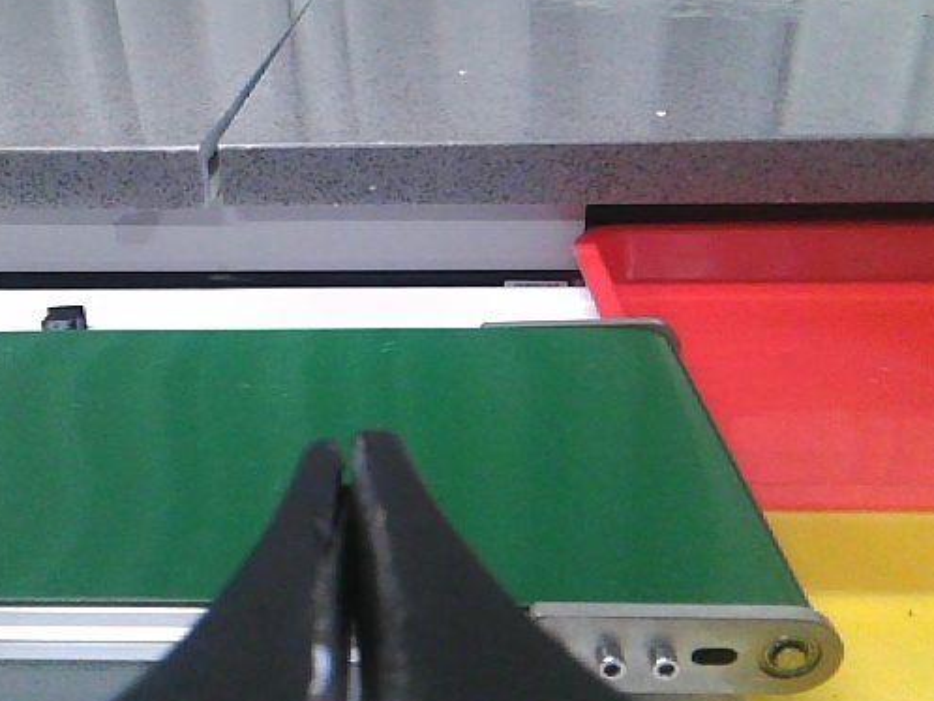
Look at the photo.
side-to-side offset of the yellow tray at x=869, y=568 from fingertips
Right: 184 mm.

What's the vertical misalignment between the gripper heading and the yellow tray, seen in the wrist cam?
Down: 150 mm.

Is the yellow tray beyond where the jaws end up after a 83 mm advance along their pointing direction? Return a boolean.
True

